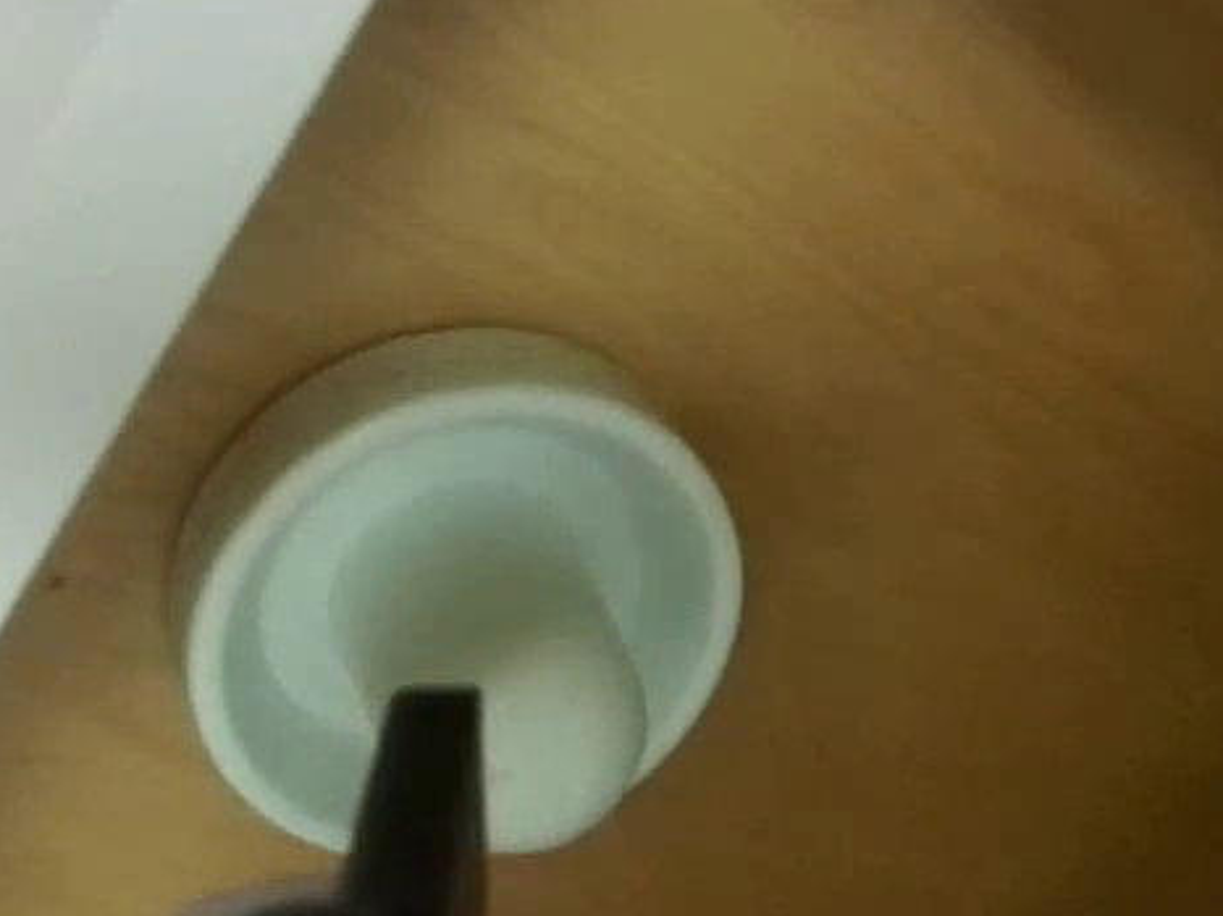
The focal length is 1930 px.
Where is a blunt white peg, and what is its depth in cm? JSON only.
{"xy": [565, 717], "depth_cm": 31.6}
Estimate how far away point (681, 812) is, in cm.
40.9
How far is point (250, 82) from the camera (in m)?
0.17
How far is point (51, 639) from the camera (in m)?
0.34
